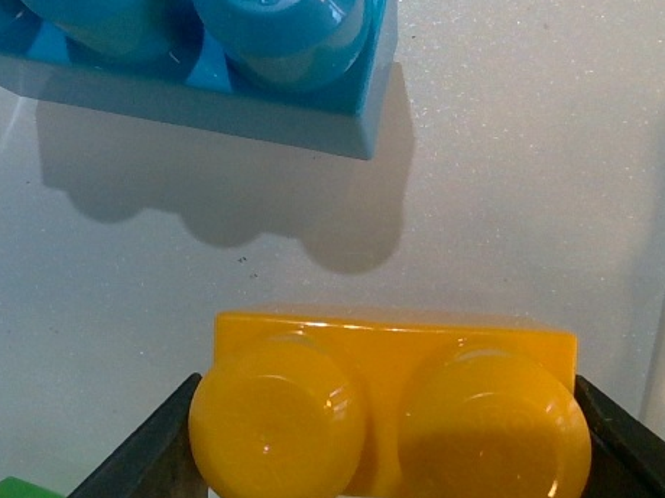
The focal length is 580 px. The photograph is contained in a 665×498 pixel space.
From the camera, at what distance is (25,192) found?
6.13 inches

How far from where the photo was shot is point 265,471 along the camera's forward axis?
0.079 m

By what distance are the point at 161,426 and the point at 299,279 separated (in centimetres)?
6.8

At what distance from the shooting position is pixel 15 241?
0.155 metres

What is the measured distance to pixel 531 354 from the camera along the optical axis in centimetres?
9.3

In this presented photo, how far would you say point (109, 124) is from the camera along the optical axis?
154 mm

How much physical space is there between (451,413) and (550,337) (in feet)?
0.084

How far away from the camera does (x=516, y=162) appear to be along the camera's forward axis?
0.141m

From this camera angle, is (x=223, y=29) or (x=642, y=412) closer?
(x=223, y=29)

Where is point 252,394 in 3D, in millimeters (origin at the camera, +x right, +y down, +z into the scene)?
(-11, 21, 81)

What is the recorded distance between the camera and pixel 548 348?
0.094 meters

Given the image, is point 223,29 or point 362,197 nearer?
point 223,29

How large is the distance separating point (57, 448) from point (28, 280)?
0.149ft

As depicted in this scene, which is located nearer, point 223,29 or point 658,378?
point 223,29

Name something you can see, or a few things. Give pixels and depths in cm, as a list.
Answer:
- yellow block [391,354]: 9.4 cm

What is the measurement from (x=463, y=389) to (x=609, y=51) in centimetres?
10.1

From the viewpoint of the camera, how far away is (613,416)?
0.285ft

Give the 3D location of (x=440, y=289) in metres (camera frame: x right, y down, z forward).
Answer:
(0.026, 0.010, 0.141)
